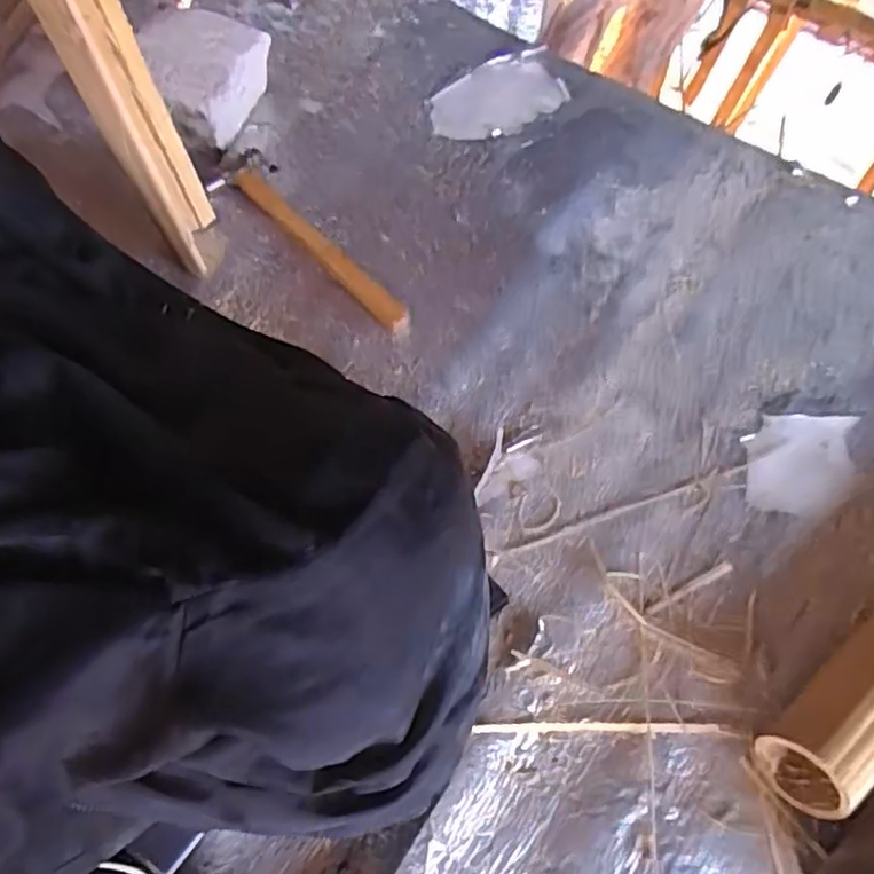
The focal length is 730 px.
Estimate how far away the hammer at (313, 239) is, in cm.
73.5
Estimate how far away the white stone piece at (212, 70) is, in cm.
75.5
